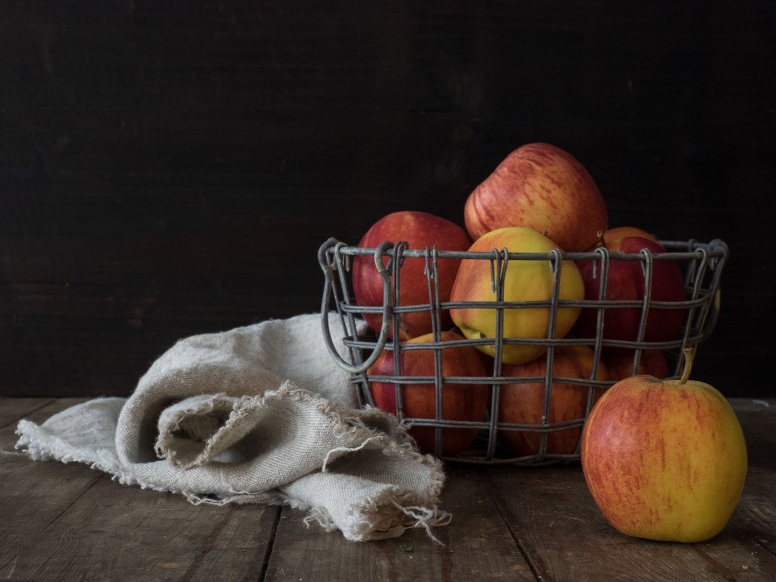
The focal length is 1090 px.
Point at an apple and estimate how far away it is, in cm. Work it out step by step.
Location: (664, 457)
Endpoints: (627, 378), (703, 541)
Span in pixels = sqrt((703 - 627)^2 + (541 - 378)^2) = 180 px
Actual span: about 7.9 cm
Distance from the camera = focal length * actual span / span in pixels = 1090 * 7.9 / 180 = 47.8 cm
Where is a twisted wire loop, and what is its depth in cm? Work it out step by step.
Location: (327, 301)
Endpoints: (338, 241), (360, 371)
Span in pixels = sqrt((360 - 338)^2 + (371 - 241)^2) = 132 px
Actual span: about 7.4 cm
Distance from the camera = focal length * actual span / span in pixels = 1090 * 7.4 / 132 = 61.1 cm
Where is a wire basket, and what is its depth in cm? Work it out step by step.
Location: (492, 427)
Endpoints: (327, 347), (715, 319)
Span in pixels = sqrt((715 - 327)^2 + (347 - 319)^2) = 389 px
Actual span: about 21.4 cm
Distance from the camera = focal length * actual span / span in pixels = 1090 * 21.4 / 389 = 60.0 cm
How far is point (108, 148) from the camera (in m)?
0.804
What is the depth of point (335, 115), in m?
0.796
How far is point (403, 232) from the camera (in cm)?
62.1
